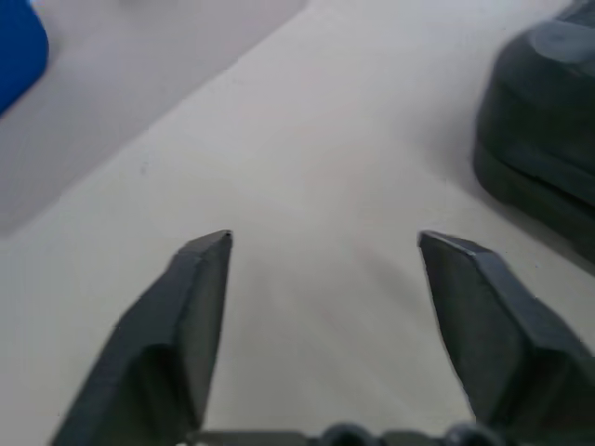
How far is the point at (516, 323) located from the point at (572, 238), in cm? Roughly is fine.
about 10 centimeters

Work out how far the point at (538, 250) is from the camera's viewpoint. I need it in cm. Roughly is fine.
about 14 centimeters

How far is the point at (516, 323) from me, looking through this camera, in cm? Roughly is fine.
about 6 centimeters

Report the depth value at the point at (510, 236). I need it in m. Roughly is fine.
about 0.15 meters

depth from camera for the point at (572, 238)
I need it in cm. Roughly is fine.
about 14 centimeters

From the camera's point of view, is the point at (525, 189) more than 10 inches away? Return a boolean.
false

